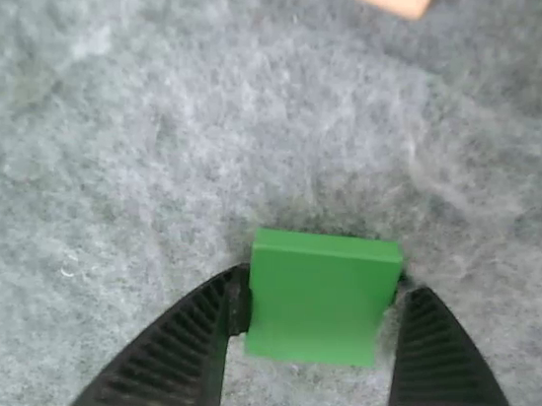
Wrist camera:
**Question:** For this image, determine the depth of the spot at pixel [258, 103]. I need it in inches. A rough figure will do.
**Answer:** 4 inches.

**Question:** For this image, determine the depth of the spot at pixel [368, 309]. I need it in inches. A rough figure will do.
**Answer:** 4 inches.

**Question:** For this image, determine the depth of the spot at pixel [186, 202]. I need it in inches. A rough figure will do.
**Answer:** 4 inches.

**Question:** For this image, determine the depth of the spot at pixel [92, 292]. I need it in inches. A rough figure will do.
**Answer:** 5 inches.

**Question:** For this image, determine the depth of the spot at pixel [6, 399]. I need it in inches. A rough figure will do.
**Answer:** 6 inches.

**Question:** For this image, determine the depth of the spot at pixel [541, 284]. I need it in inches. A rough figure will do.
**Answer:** 4 inches.

